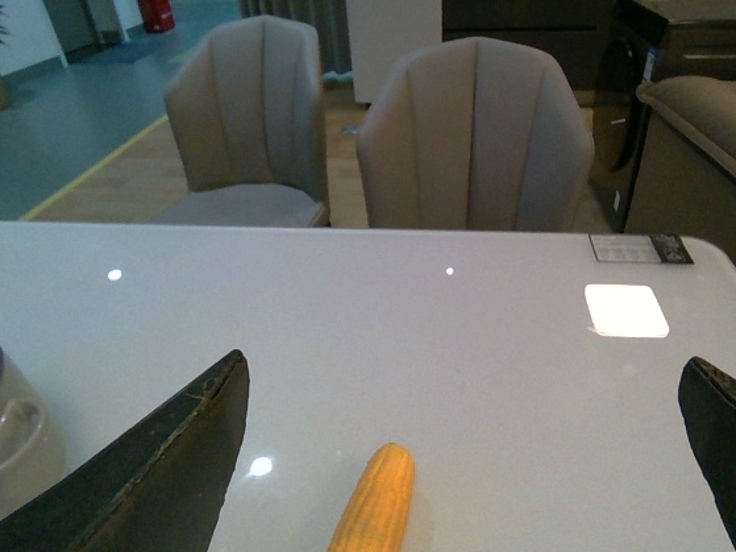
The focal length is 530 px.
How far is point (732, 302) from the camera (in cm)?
67.9
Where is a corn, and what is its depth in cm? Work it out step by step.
Pixel: (371, 507)
Opposite edges: (349, 500), (407, 523)
Span in pixels = sqrt((407 - 349)^2 + (523 - 500)^2) = 62 px
Real span ≈ 4.6 cm
Depth = focal length * real span / span in pixels = 530 * 4.6 / 62 = 39.3 cm
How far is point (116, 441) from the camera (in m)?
0.074
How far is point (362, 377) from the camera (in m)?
0.568
